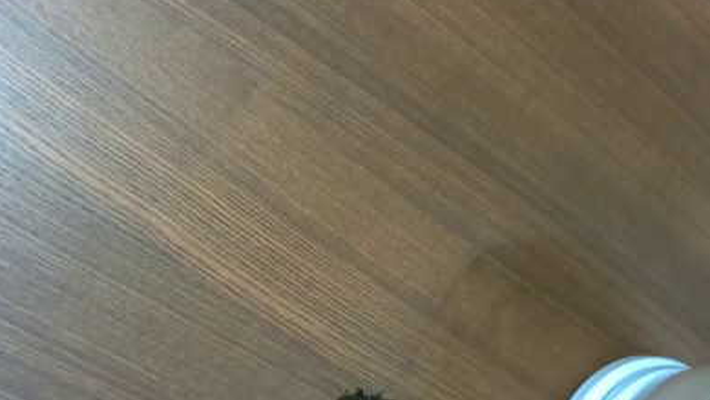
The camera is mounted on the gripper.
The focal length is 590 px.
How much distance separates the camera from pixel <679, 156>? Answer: 0.425 metres
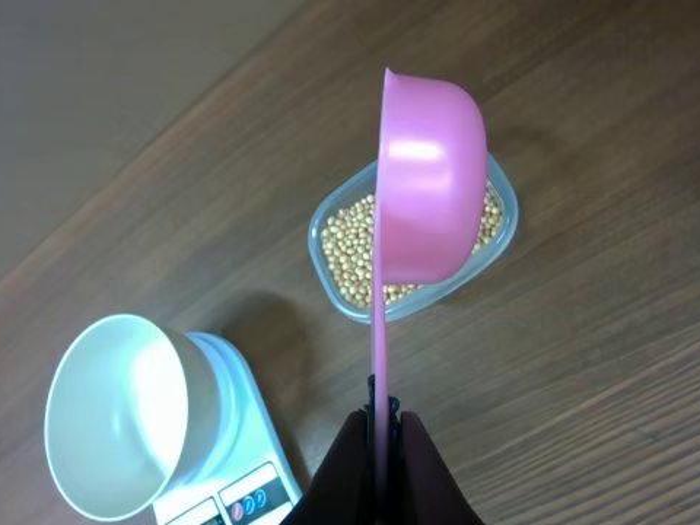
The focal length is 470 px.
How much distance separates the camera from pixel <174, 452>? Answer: 0.453 metres
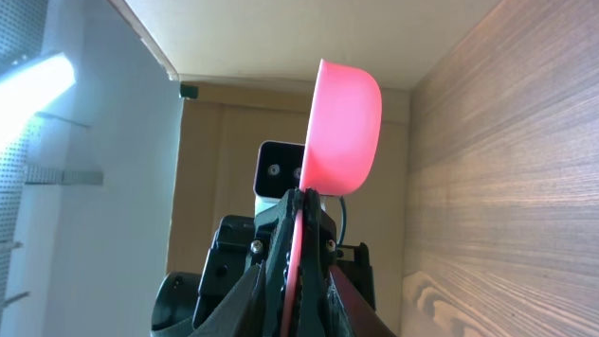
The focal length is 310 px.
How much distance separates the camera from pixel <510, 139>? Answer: 0.517 metres
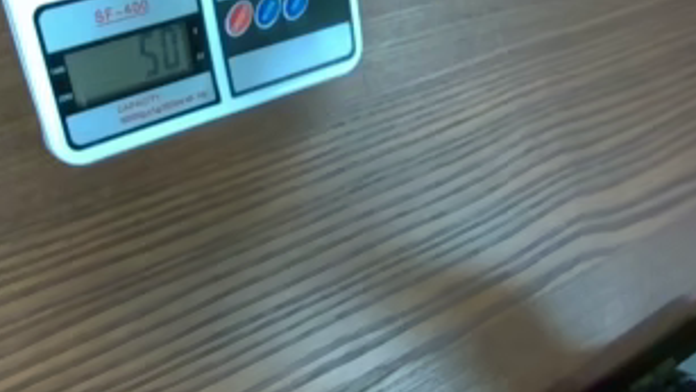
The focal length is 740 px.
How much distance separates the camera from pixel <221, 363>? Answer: 0.336 metres
